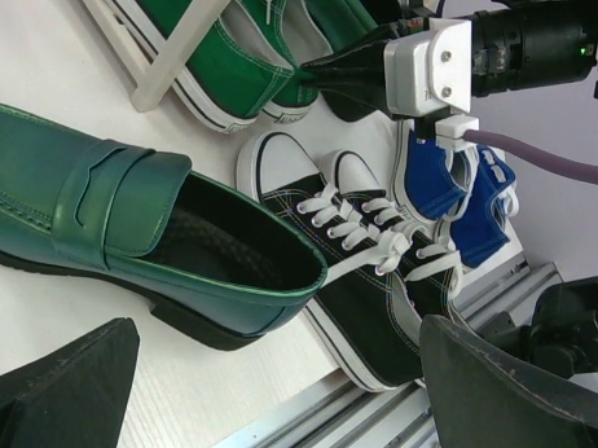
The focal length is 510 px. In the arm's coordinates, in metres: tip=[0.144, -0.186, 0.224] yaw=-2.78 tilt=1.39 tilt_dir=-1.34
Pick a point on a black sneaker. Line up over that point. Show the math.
Black sneaker: pixel (365, 316)
Going straight down, the gripper lands at: (74, 427)
Error right in the image ≈ 0.205 m
Error up in the image ≈ 0.103 m
Image right, in the arm's axes = (cos(yaw), sin(yaw)) = (cos(-2.78), sin(-2.78)) = (-0.935, -0.354)
Image up, in the arm's axes = (-sin(yaw), cos(yaw)) = (0.354, -0.935)
Move = error right × image right + error up × image up = 0.205 × (-0.935, -0.354) + 0.103 × (0.354, -0.935) = (-0.155, -0.169) m
Goal = tip + move = (0.144, -0.186) + (-0.155, -0.169) = (-0.011, -0.355) m
Distance to move = √((-0.155)² + (-0.169)²) = 0.229 m
Lined up to begin with (within 0.02 m)? 0.229 ≥ 0.02, so no
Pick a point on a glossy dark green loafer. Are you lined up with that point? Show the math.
Glossy dark green loafer: pixel (38, 196)
Going straight down, the gripper lands at: (74, 427)
Error right in the image ≈ -0.058 m
Error up in the image ≈ 0.110 m
Image right, in the arm's axes = (cos(yaw), sin(yaw)) = (cos(-2.78), sin(-2.78)) = (-0.935, -0.354)
Image up, in the arm's axes = (-sin(yaw), cos(yaw)) = (0.354, -0.935)
Move = error right × image right + error up × image up = -0.058 × (-0.935, -0.354) + 0.110 × (0.354, -0.935) = (0.093, -0.082) m
Goal = tip + move = (0.144, -0.186) + (0.093, -0.082) = (0.237, -0.268) m
Distance to move = √(0.093² + (-0.082)²) = 0.124 m
Lined up (within 0.02 m)? 0.124 ≥ 0.02, so no
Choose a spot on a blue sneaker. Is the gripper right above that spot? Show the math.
Blue sneaker: pixel (435, 179)
Going straight down, the gripper lands at: (74, 427)
Error right in the image ≈ 0.315 m
Error up in the image ≈ 0.283 m
Image right, in the arm's axes = (cos(yaw), sin(yaw)) = (cos(-2.78), sin(-2.78)) = (-0.935, -0.354)
Image up, in the arm's axes = (-sin(yaw), cos(yaw)) = (0.354, -0.935)
Move = error right × image right + error up × image up = 0.315 × (-0.935, -0.354) + 0.283 × (0.354, -0.935) = (-0.194, -0.376) m
Goal = tip + move = (0.144, -0.186) + (-0.194, -0.376) = (-0.050, -0.562) m
Distance to move = √((-0.194)² + (-0.376)²) = 0.423 m
Lined up (within 0.02 m)? 0.423 ≥ 0.02, so no
